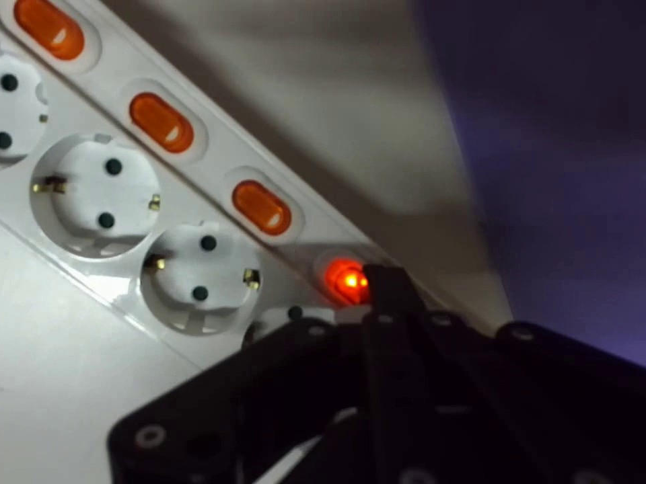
For the spot at pixel (149, 441) versus the spot at pixel (203, 167), the deeper object is the spot at pixel (203, 167).
The spot at pixel (607, 257) appears at a camera distance of 231 mm.
The glowing red switch @ (346, 277) and the spot at pixel (135, 65) sit about 95 mm from each other.
From the lens, the spot at pixel (135, 65) is about 149 mm away.
Relative to the camera, the glowing red switch @ (346, 277) sits at a depth of 167 mm.
The image puts the spot at pixel (231, 219) at a depth of 164 mm.
The spot at pixel (284, 275) is at a depth of 168 mm.
